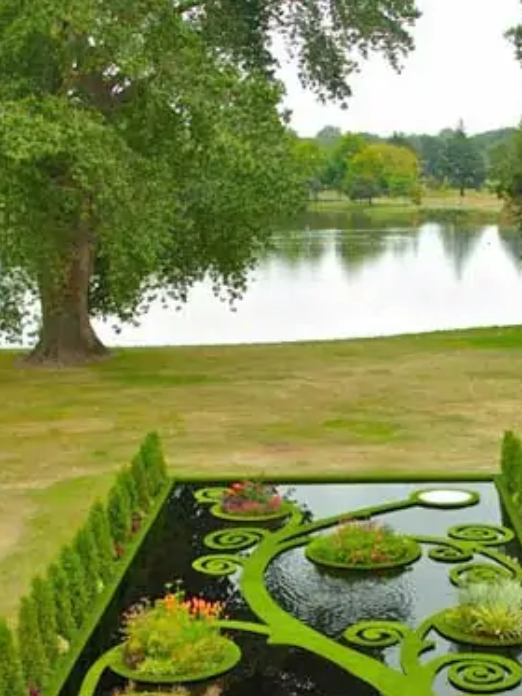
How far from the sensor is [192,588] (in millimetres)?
14961

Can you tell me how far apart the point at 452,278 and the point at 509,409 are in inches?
1812

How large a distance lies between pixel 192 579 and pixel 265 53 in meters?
22.9

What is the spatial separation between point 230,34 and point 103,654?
76.9 feet

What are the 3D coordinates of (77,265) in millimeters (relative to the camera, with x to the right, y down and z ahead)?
(-4954, -2190, 32439)

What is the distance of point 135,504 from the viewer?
17.9 m

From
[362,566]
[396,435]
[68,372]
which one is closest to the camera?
[362,566]

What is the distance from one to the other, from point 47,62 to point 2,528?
45.4ft

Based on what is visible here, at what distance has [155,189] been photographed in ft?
90.8

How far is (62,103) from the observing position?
85.7ft

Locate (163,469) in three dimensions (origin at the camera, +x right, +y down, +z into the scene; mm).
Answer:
(-1647, 2044, 19810)

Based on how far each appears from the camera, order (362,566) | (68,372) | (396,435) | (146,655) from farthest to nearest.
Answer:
(68,372)
(396,435)
(362,566)
(146,655)

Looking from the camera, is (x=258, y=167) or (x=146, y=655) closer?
(x=146, y=655)

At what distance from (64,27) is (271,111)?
608 centimetres

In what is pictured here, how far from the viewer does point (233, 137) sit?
27658 millimetres

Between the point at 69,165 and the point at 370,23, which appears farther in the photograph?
the point at 370,23

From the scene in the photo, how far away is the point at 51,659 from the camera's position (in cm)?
1262

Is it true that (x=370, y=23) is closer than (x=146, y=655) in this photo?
No

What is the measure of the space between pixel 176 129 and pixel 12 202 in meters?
4.72

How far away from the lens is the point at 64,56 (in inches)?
1099

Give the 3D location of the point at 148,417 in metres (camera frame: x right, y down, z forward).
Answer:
(-2.52, 1.55, 26.46)

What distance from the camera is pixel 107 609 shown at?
46.8ft

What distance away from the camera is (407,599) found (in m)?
14.5
